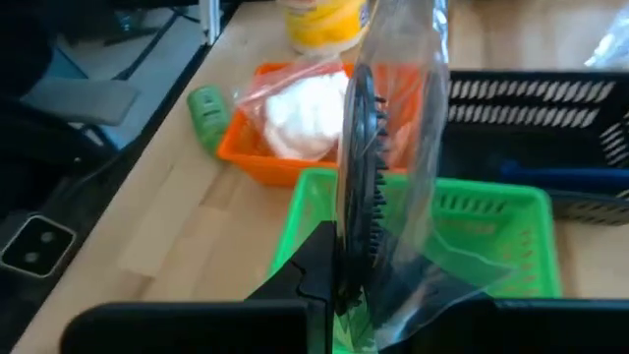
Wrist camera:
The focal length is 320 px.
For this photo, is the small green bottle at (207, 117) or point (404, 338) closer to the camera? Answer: point (404, 338)
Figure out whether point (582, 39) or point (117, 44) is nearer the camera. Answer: point (582, 39)
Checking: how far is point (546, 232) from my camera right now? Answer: 171 mm
